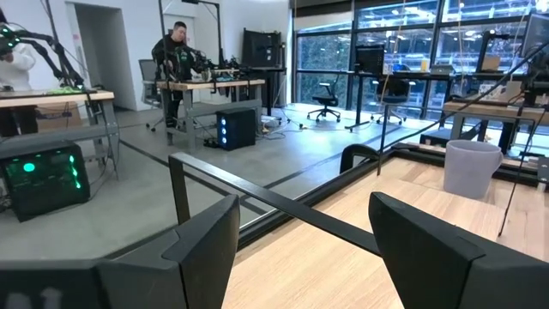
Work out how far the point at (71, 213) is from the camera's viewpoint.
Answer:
The point at (71, 213) sits about 211.6 cm away.
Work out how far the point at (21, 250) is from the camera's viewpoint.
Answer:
The point at (21, 250) sits about 171.3 cm away.
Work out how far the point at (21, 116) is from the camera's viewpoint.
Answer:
The point at (21, 116) sits about 243.0 cm away.
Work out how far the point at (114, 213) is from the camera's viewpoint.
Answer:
The point at (114, 213) sits about 211.4 cm away.
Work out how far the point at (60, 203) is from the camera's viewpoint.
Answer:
The point at (60, 203) sits about 217.8 cm away.
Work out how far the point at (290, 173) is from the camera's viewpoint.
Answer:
The point at (290, 173) sits about 267.4 cm away.
